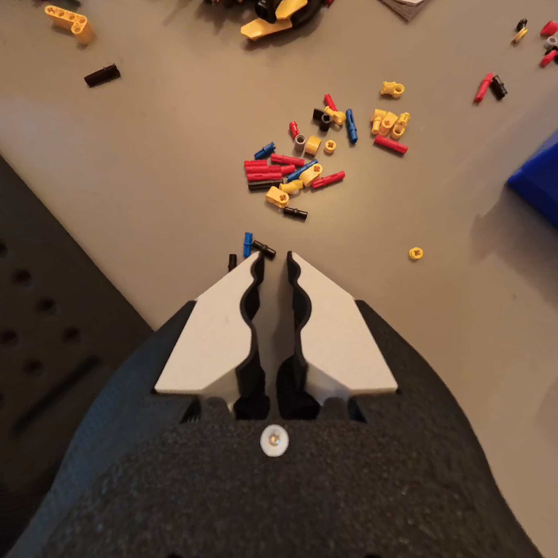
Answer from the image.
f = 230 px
Q1. Along the viewing direction, how far away is the spot at column 318, row 229 (centimeters)? Return JSON.
A1. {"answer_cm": 15.9}

Q2. What depth would a depth sensor at the camera report for the spot at column 543, row 39 (centimeters)? Return JSON.
A2. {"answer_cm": 18.4}

Q3. If you stretched a string from the spot at column 361, row 193 straight to the spot at column 318, row 229, how long would it be (centimeters)? Return JSON.
A3. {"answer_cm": 4.0}

Q4. Which has the lower depth value, the spot at column 177, row 541 or the spot at column 144, row 265? Return JSON.
A4. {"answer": "spot at column 177, row 541"}

Q5. I need the actual distance from the spot at column 144, row 265 to the spot at column 141, row 50, not the on-screen one. Give it in centimeters. Return JSON.
A5. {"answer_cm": 16.3}

Q6. depth from camera for the spot at column 141, row 50
Give it in centimeters. Return JSON.
A6. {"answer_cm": 17.4}

